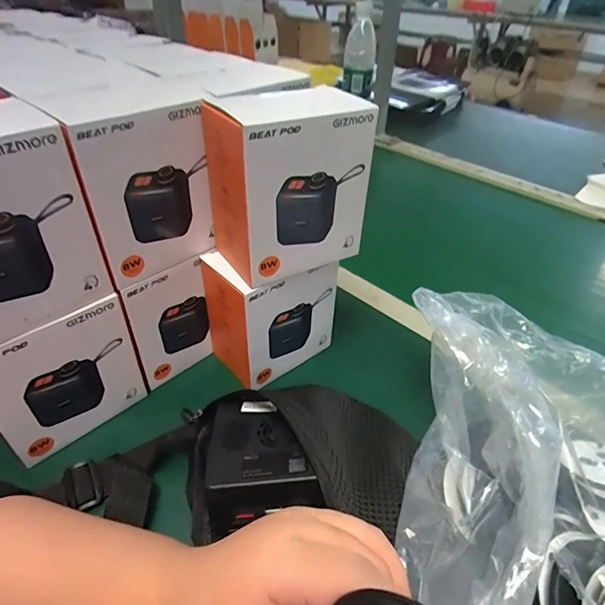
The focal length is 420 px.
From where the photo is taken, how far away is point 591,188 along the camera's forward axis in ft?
2.35

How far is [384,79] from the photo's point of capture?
0.83m

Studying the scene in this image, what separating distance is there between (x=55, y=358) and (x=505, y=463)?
29.1 centimetres

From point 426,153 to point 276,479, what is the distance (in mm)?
785

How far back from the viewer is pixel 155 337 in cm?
33.7

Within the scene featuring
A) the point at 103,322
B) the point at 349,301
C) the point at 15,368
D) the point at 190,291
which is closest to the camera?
the point at 15,368

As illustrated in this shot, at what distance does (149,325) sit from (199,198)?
10.7 cm

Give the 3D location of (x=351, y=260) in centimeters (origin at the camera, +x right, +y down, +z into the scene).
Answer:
(11.6, -10.1, 99.4)

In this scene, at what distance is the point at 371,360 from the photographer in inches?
16.87

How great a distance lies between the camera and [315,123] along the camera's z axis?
0.818ft

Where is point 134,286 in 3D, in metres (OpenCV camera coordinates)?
(-0.120, -0.011, 0.298)

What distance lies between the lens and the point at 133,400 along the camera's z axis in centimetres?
34.9

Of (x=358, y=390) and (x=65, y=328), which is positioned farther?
(x=358, y=390)

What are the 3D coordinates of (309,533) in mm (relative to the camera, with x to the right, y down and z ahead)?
(3, 96, 173)

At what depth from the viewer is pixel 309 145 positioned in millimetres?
256

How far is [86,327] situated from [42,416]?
0.237 ft

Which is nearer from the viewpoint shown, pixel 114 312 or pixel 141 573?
pixel 141 573

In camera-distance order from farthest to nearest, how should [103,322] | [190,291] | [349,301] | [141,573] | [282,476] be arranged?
[349,301] → [190,291] → [103,322] → [282,476] → [141,573]

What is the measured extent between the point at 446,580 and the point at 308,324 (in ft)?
0.69

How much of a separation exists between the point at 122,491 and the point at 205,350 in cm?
14.6

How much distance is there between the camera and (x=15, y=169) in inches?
8.24

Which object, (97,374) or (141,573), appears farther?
(97,374)

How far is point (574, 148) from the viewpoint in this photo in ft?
3.44
